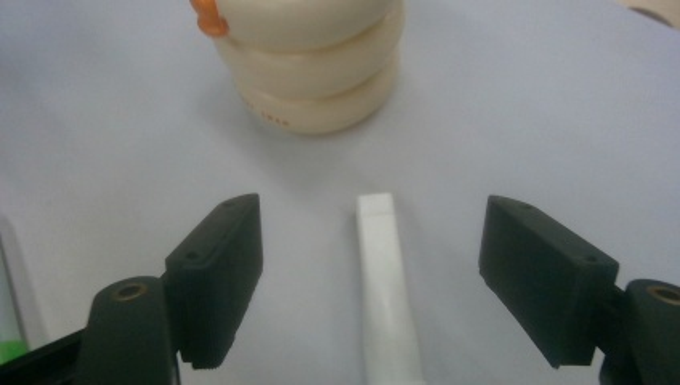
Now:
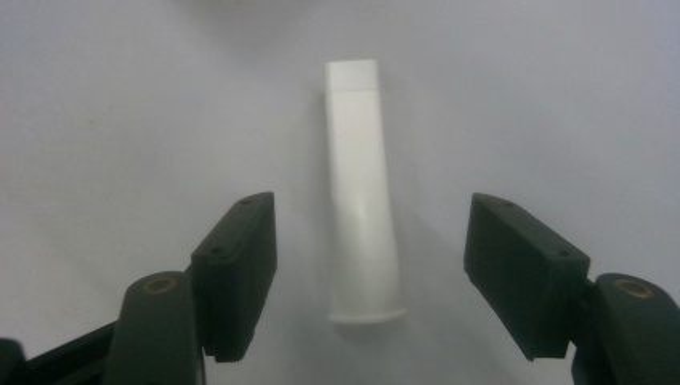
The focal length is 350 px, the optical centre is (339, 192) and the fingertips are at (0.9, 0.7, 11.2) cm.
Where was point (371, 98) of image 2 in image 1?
[390, 219]
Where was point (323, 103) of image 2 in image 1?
[355, 221]
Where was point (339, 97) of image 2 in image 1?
[366, 219]
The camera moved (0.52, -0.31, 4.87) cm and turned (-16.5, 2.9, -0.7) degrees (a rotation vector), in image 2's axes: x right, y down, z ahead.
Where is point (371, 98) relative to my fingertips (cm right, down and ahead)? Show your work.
Same point in image 1: (390, 219)
Lens distortion: small
With the camera's turn undone = (390, 219) rotated by (16.5, -2.9, 0.7) degrees = (373, 118)
Shift in y = 118 - 98 = 20 px
Pixels from centre = 118 - 192 = -74 px
Depth = (focal length * move down - pixels from centre * move ahead) / shift = (350 * (-0.31) - (-74) * 4.87) / 20 = (-108.5 - (-360.38)) / 20 = 251.88 / 20 = 12.6 cm
Right of the camera = (x - centre x) * depth / focal length = (371 - 339) * 12.6 / 350 = 1.2 cm
Down from the camera = (y - centre y) * depth / focal length = (98 - 192) * 12.6 / 350 = -3.4 cm
Offset = (right, down, depth) - fingertips = (1.2, -3.4, 12.6) - (0.9, 0.7, 11.2) = (0.3, -4.1, 1.4) cm
Between the fingers? no
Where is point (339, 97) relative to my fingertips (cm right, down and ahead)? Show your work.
Same point in image 1: (366, 219)
Lens distortion: small
With the camera's turn undone = (366, 219) rotated by (16.5, -2.9, 0.7) degrees = (349, 117)
Shift in y = 117 - 97 = 20 px
Pixels from centre = 117 - 192 = -75 px
Depth = (focal length * move down - pixels from centre * move ahead) / shift = (350 * (-0.31) - (-75) * 4.87) / 20 = (-108.5 - (-365.25)) / 20 = 256.75 / 20 = 12.8 cm
Right of the camera = (x - centre x) * depth / focal length = (339 - 339) * 12.8 / 350 = 0.0 cm
Down from the camera = (y - centre y) * depth / focal length = (97 - 192) * 12.8 / 350 = -3.5 cm
Offset = (right, down, depth) - fingertips = (0.0, -3.5, 12.8) - (0.9, 0.7, 11.2) = (-0.9, -4.2, 1.6) cm
Between the fingers? no
